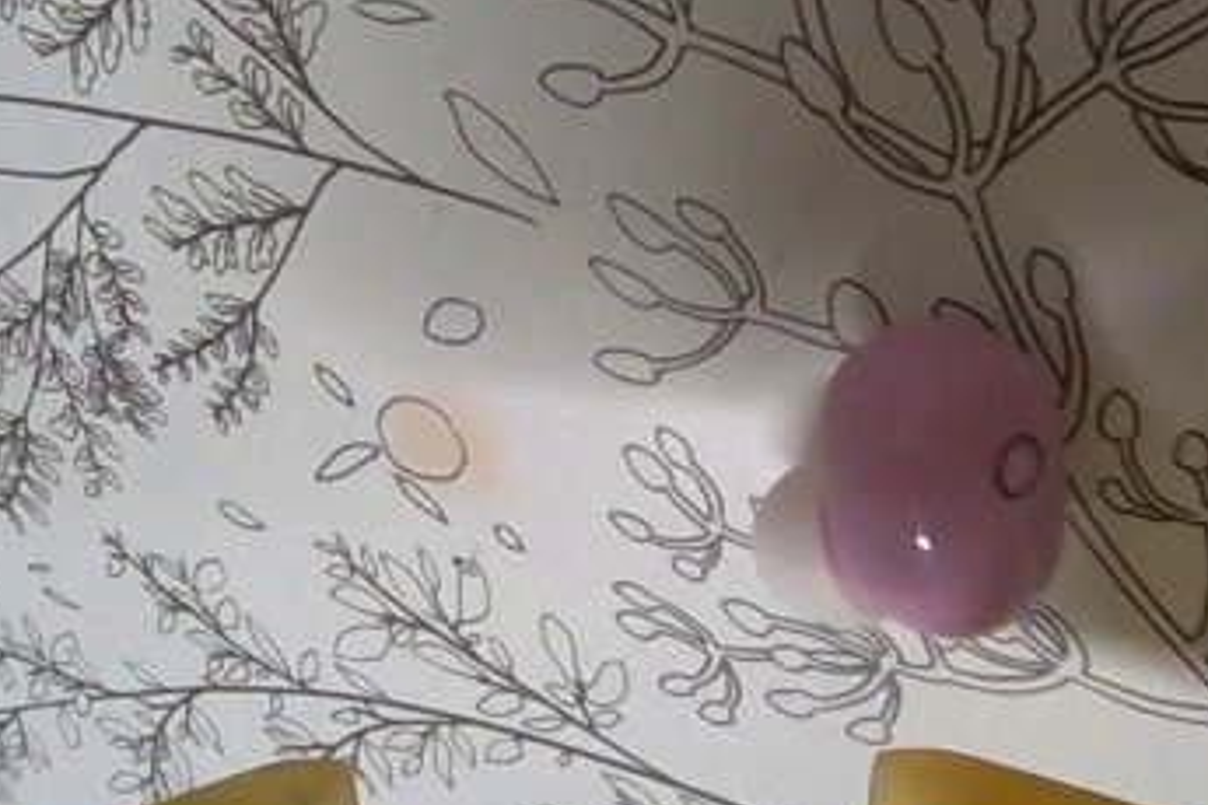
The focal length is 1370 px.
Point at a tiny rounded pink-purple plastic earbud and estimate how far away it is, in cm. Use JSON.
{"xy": [919, 516], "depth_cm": 8.9}
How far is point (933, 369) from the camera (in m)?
0.091
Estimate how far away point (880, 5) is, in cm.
8.7
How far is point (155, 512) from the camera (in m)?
0.145
